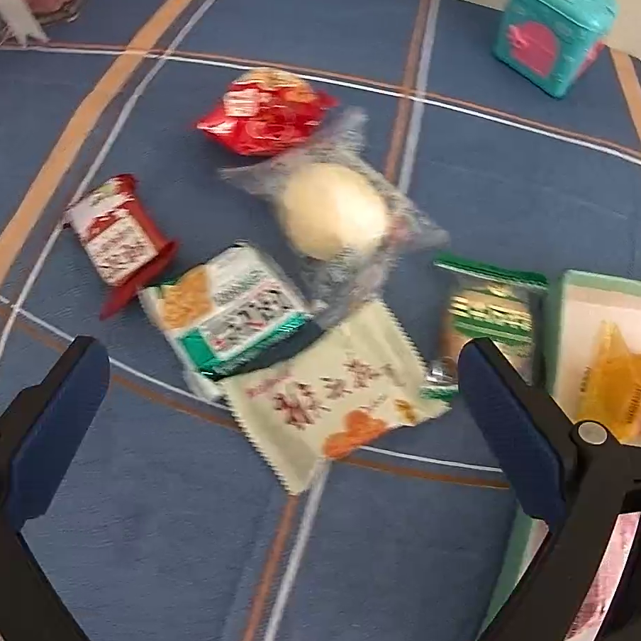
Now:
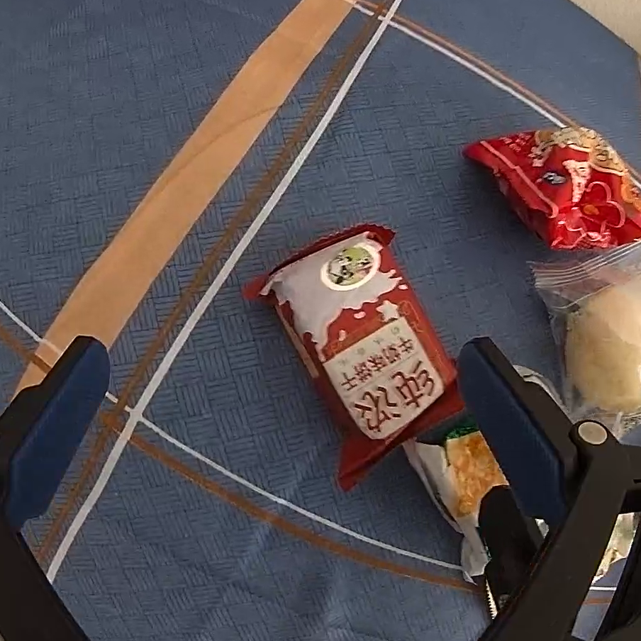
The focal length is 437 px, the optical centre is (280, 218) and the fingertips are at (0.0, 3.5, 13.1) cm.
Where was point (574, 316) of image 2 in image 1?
[272, 195]
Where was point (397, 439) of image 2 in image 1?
[126, 283]
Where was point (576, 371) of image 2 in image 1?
[293, 237]
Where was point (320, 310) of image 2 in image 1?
[84, 221]
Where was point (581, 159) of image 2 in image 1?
[244, 88]
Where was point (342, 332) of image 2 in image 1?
[94, 229]
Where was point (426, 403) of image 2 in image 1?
[143, 260]
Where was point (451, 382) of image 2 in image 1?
[162, 248]
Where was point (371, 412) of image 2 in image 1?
[108, 268]
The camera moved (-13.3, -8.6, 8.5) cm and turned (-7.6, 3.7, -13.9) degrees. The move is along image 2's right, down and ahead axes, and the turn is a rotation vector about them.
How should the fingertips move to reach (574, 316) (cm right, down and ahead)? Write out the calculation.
In image 1: (272, 195)
Lens distortion: too large to triangulate
Estimated depth ≈ 14.3 cm
Right of the camera ≈ 11.8 cm
Down from the camera ≈ 3.9 cm
Offset = (right, down, depth) - fingertips = (11.8, 3.9, 14.3) - (0.0, 3.5, 13.1) = (11.8, 0.4, 1.2) cm
Would closing now pinch that exact spot? no
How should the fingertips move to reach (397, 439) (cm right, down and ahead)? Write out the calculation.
In image 1: (126, 283)
Lens distortion: too large to triangulate
Estimated depth ≈ 12.2 cm
Right of the camera ≈ 3.7 cm
Down from the camera ≈ 7.0 cm
Offset = (right, down, depth) - fingertips = (3.7, 7.0, 12.2) - (0.0, 3.5, 13.1) = (3.7, 3.5, -0.9) cm
Would closing now pinch that exact spot? no
